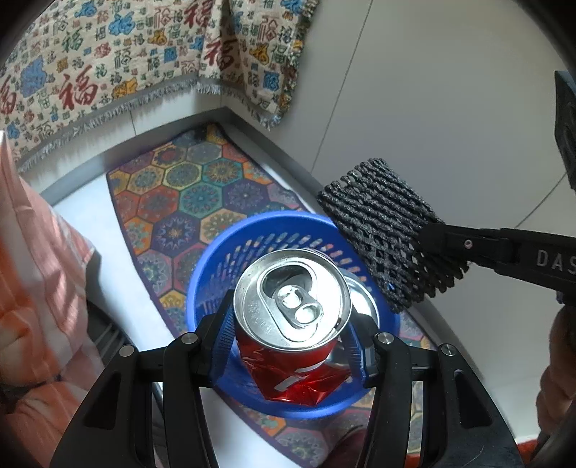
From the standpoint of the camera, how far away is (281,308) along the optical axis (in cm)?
9.2

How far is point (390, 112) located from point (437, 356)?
39.4cm

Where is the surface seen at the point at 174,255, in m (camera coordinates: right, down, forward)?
(-0.291, 0.040, 0.521)

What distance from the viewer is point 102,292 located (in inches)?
16.93

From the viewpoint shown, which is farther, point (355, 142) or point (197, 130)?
point (197, 130)

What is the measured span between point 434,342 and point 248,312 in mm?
621

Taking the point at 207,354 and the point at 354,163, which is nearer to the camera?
the point at 207,354

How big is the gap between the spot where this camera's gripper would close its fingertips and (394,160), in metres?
0.362

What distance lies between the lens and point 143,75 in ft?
1.266

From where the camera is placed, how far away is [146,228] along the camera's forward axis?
539 mm

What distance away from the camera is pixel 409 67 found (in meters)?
0.237

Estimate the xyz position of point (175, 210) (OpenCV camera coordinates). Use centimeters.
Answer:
(-32.3, -8.4, 58.3)

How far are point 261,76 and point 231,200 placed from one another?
36.0cm

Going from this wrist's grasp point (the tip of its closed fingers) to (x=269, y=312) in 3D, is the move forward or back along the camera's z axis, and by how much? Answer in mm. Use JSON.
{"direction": "back", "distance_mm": 38}

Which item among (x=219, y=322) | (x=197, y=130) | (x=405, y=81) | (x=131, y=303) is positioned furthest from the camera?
(x=197, y=130)

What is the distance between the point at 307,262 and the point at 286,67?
476 millimetres

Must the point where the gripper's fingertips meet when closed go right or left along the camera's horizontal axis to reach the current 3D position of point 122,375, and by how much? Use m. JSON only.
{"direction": "left", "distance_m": 0.054}

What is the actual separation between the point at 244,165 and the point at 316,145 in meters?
0.302

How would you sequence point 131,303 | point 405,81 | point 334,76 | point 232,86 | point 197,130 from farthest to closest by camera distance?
point 197,130, point 232,86, point 131,303, point 334,76, point 405,81

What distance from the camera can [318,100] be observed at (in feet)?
1.377

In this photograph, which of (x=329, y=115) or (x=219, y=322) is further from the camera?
(x=329, y=115)

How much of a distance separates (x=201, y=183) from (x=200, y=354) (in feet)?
2.167

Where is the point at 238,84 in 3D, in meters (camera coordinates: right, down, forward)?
(-0.141, -0.449, 0.522)

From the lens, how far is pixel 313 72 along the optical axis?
38.1 centimetres

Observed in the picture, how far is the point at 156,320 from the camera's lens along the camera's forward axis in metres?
0.434

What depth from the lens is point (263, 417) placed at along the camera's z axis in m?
0.363

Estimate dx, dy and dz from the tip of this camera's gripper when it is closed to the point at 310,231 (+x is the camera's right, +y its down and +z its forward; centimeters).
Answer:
(3.4, -4.6, 18.9)
